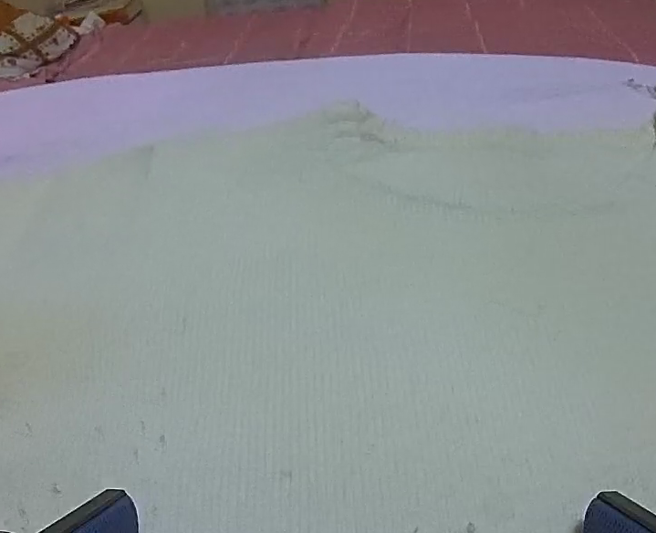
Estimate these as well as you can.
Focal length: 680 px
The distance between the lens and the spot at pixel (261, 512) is 0.15 metres.
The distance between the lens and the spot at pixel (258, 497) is 0.16 metres.
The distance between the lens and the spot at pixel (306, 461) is 0.17 metres.
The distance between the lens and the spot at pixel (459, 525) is 0.15 metres.
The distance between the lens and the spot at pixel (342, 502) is 0.15 metres.
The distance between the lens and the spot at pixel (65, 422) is 0.18 metres.
